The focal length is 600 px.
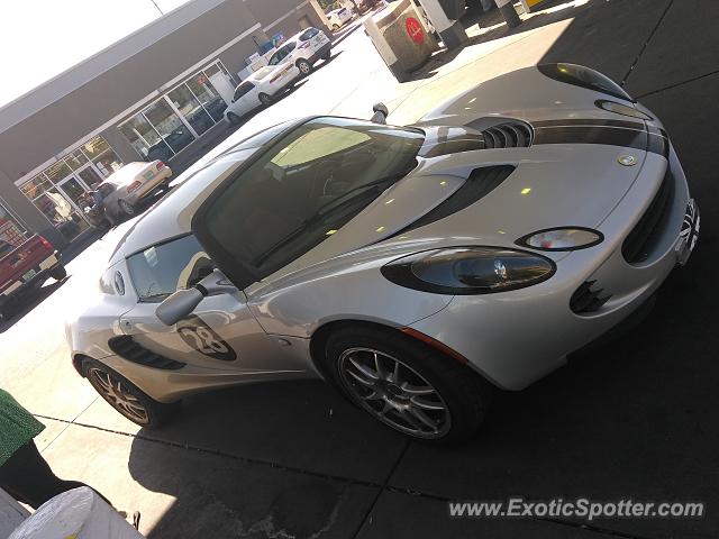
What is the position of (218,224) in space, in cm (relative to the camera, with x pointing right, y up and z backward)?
(-79, 26, -336)

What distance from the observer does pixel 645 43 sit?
21.3 ft

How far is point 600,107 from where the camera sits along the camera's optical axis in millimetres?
3445

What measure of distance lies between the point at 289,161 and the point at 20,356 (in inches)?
283

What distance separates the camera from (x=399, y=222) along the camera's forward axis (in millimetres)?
2889

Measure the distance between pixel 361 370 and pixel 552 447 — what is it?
0.94 m

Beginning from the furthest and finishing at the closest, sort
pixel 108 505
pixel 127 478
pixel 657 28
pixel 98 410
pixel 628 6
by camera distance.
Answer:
1. pixel 628 6
2. pixel 657 28
3. pixel 98 410
4. pixel 127 478
5. pixel 108 505

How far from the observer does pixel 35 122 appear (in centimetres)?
2294

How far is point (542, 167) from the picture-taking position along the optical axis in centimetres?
290

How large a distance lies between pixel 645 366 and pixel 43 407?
5.83 meters

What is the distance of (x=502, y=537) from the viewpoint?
2.42 meters

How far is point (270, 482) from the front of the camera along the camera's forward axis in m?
3.41

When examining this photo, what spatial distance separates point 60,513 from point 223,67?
3096 cm

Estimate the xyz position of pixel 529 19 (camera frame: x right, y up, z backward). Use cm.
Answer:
(284, 418, -1000)

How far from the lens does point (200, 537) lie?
10.9 feet

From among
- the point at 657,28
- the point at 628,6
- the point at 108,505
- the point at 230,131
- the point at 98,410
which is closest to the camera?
the point at 108,505

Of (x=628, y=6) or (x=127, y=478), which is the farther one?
(x=628, y=6)

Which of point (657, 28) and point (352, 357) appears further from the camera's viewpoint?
point (657, 28)

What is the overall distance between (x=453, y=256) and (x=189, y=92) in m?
28.4

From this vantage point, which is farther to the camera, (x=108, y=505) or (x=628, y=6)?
(x=628, y=6)

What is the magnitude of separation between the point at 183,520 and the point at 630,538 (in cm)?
247

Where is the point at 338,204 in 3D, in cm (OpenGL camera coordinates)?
(-11, 35, -325)

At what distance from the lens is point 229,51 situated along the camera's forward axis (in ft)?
101
